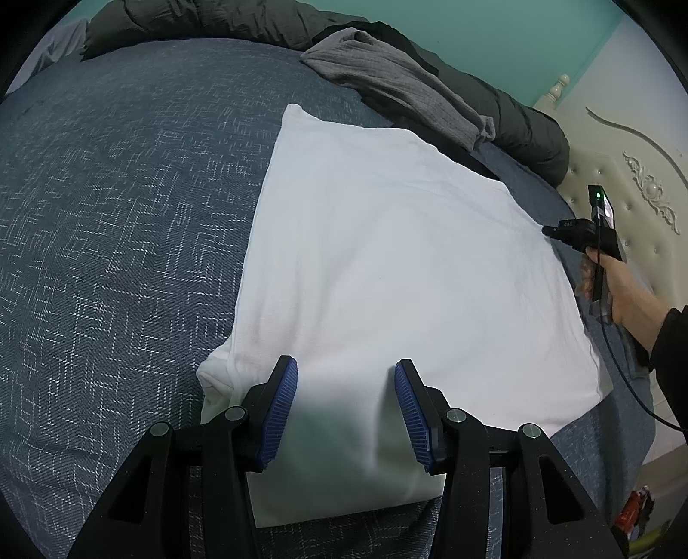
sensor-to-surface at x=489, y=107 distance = 61.5 cm
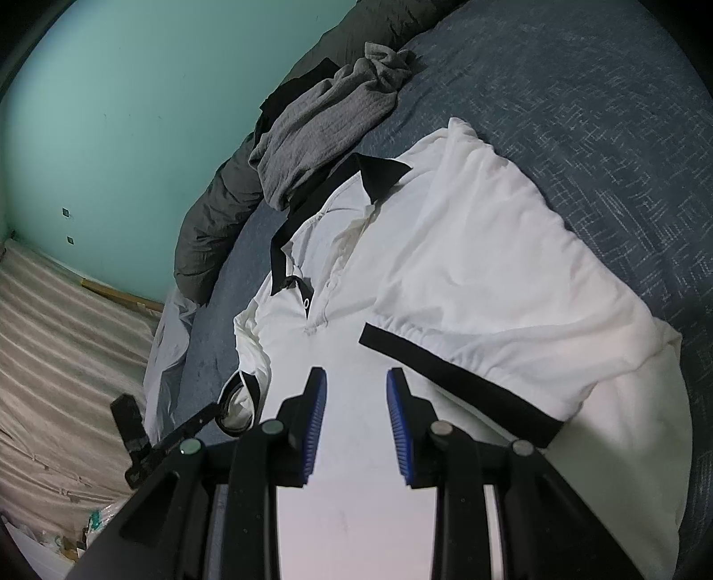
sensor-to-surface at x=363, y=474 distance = 16.6 cm
